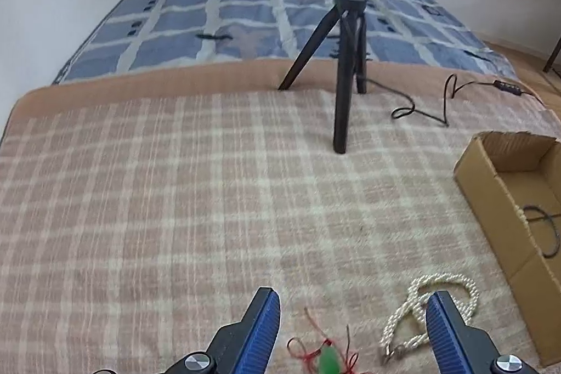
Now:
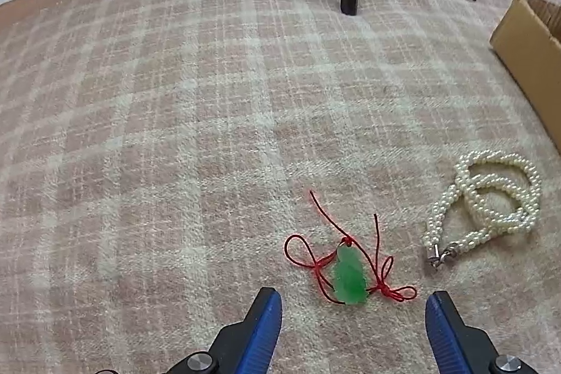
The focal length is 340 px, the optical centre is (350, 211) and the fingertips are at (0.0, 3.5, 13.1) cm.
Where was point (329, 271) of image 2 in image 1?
[315, 360]
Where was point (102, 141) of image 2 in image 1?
[154, 255]
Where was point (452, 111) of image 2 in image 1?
[412, 242]
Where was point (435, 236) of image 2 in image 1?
[388, 340]
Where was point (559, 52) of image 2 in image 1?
[500, 188]
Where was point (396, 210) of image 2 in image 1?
[363, 321]
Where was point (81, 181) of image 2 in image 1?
[139, 284]
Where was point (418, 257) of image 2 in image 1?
[376, 353]
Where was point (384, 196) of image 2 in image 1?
[355, 311]
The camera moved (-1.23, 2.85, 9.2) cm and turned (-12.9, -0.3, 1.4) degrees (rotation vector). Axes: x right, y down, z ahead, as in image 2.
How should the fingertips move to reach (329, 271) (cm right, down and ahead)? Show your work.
In image 1: (315, 360)
Lens distortion: too large to triangulate
Estimated depth ≈ 16.5 cm
Right of the camera = (x - centre x) · depth / focal length = (329 - 350) · 16.5 / 340 = -1.0 cm
Down from the camera = (y - centre y) · depth / focal length = (271 - 211) · 16.5 / 340 = 2.9 cm
From the fingertips = (right, down, depth) - fingertips = (-1.0, 2.9, 16.5) - (0.0, 3.5, 13.1) = (-1.0, -0.6, 3.4) cm
Between the fingers? no
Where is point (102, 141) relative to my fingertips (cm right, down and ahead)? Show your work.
In image 1: (154, 255)
Lens distortion: too large to triangulate
Estimated depth ≈ 16.8 cm
Right of the camera ≈ -15.6 cm
Down from the camera ≈ -4.4 cm
From the fingertips = (right, down, depth) - fingertips = (-15.6, -4.4, 16.8) - (0.0, 3.5, 13.1) = (-15.6, -7.9, 3.7) cm
Between the fingers? no
